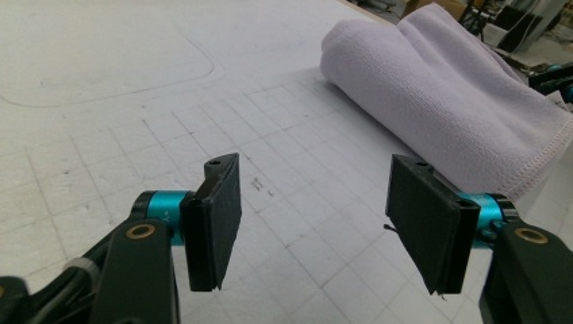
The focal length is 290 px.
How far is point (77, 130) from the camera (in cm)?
16.5
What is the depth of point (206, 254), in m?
0.070
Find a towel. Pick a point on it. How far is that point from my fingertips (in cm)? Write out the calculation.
Where the fingertips would meet: at (313, 178), depth ≈ 11.2 cm
Towel: at (433, 84), depth ≈ 21.1 cm
Forward = object depth - fingertip depth = 21.1 - 11.2 = 9.9 cm
Right of the fingertips ≈ 9.6 cm
Down from the fingertips ≈ -6.2 cm
Straight-line distance = √(forward² + right² + down²) = √(9.9² + 9.6² + (-6.2)²) = 15.1 cm
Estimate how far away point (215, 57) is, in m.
0.266
